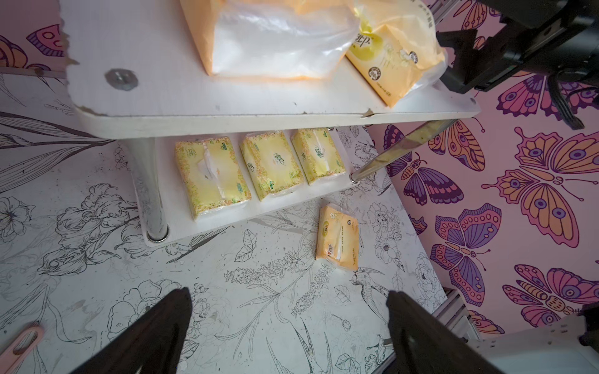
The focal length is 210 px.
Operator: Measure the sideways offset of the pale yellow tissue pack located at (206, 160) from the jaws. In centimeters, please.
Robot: That's 13.8 centimeters to the left.
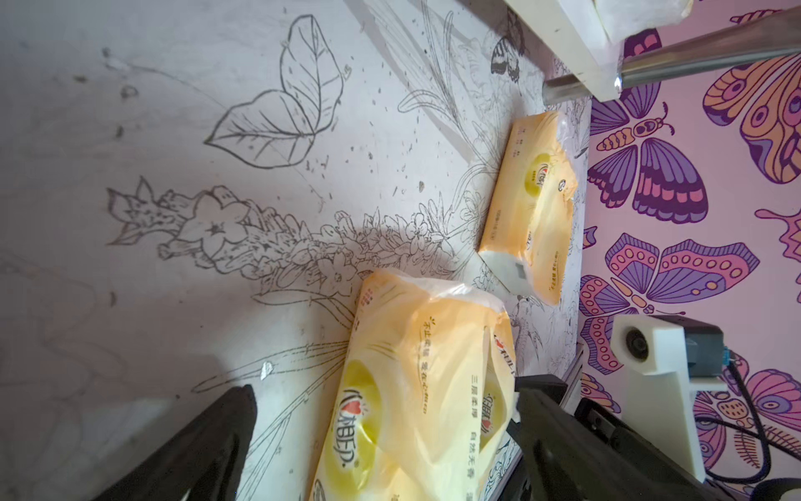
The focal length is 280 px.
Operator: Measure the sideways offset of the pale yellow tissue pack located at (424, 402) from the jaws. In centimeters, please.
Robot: That's 1.3 centimeters to the right.
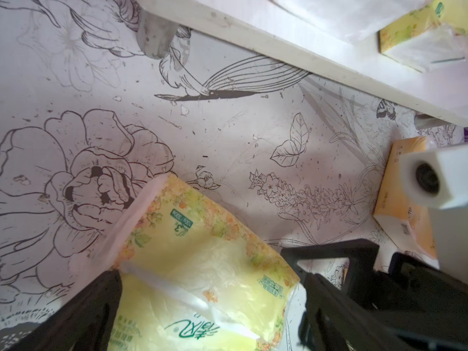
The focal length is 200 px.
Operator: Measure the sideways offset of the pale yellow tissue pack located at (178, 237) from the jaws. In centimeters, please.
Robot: That's 1.9 centimeters to the left.
